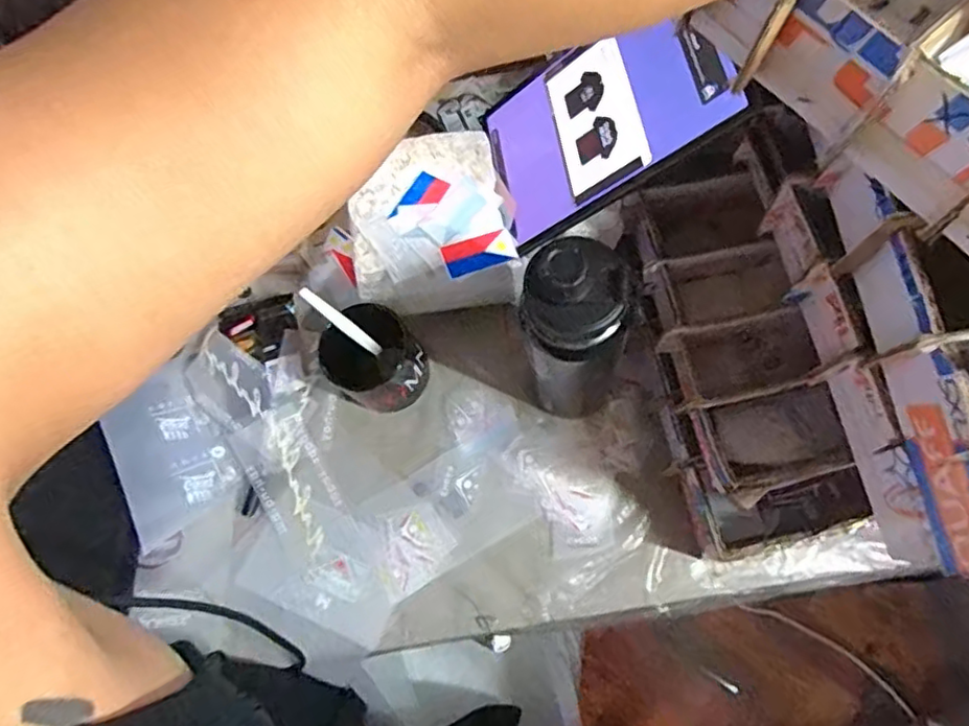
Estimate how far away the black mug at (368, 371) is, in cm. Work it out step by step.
Endpoints: (316, 357), (427, 357)
Real size ≈ 10.8 cm
Apparent size = 427 - 316 = 111 px
Focal length ≈ 650 px
Distance = focal length * real size / apparent size = 650 * 10.8 / 111 = 63.2 cm
